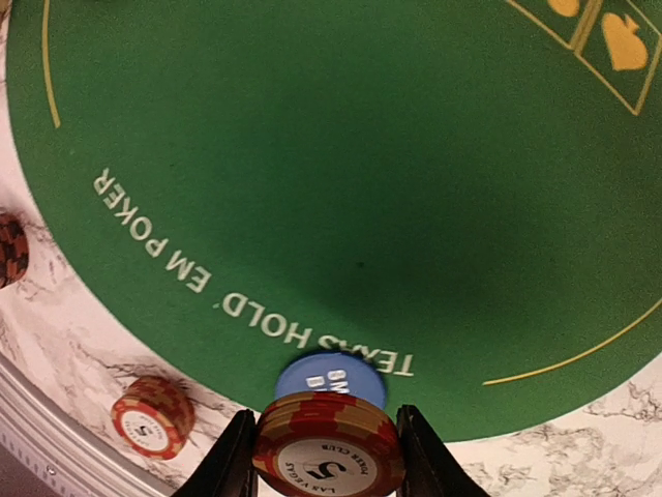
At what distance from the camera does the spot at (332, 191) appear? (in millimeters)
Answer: 132 mm.
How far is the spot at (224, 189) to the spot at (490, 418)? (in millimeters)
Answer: 163 mm.
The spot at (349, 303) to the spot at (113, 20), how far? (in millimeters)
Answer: 167 mm.
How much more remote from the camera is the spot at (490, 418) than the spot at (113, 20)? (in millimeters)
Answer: 27 mm.
